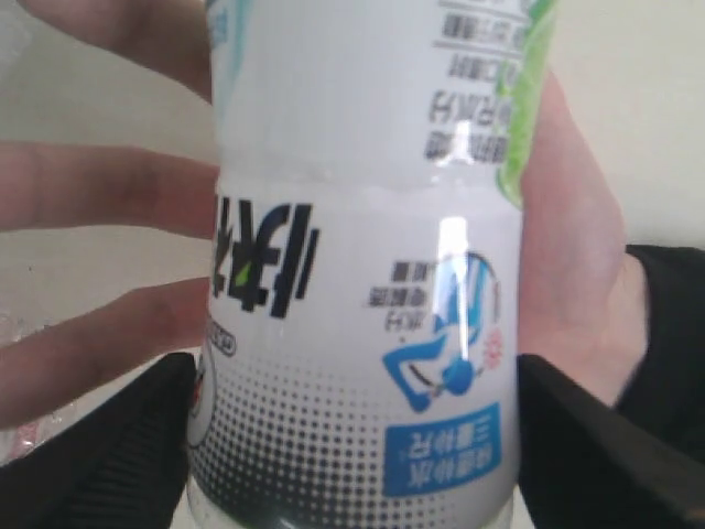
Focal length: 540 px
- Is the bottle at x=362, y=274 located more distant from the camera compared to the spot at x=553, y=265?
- nope
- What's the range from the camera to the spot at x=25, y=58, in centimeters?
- Depth: 20cm.
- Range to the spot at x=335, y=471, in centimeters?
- Depth: 8cm.
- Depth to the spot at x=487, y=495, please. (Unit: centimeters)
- Depth: 9cm.
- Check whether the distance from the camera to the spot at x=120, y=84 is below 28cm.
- yep
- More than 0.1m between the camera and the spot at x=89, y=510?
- nope
